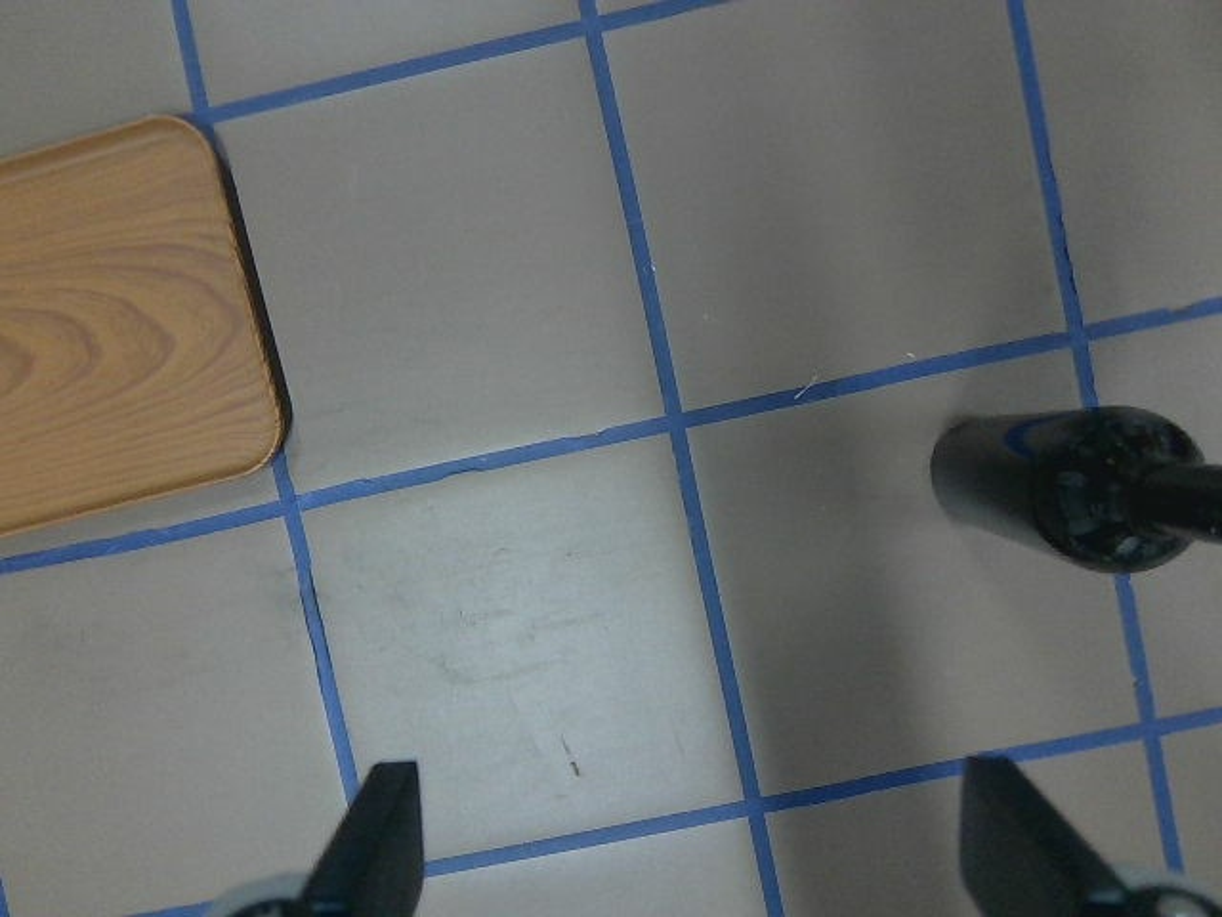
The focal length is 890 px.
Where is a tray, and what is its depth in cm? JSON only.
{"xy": [115, 325], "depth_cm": 53.8}
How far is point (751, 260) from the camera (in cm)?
52.5
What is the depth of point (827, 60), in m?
0.52
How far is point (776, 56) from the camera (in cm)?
51.9
